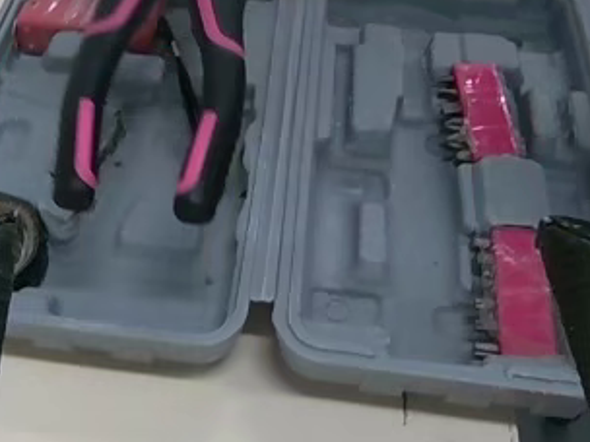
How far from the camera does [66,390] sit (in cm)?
22.5

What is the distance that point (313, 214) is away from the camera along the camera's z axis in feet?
0.863

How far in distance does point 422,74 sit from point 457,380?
13.7cm

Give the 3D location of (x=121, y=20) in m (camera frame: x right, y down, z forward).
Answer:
(-0.058, -0.068, 0.250)

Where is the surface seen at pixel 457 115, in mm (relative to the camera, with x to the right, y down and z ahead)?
(62, -41, 299)

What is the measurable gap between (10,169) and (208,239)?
0.252ft

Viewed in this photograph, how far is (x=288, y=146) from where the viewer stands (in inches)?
10.88

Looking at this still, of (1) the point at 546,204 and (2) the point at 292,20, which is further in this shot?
(2) the point at 292,20

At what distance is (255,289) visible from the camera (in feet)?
0.791

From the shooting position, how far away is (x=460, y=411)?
9.10 inches

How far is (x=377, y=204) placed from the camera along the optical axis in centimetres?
27.0

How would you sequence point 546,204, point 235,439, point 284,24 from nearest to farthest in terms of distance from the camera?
point 235,439, point 546,204, point 284,24

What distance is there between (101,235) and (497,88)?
0.522 feet

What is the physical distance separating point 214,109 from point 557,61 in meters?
0.164

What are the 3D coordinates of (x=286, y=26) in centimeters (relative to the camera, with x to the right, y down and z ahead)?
(-0.3, -8.1, 31.6)

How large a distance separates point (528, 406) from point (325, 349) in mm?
59

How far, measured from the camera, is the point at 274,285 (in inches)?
9.49

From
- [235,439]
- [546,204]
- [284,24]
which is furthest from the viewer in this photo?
[284,24]

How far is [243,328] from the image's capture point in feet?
0.795

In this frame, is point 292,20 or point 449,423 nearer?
point 449,423

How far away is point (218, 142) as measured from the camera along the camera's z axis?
0.752ft

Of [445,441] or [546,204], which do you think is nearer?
[445,441]

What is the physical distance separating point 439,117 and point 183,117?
0.098 metres
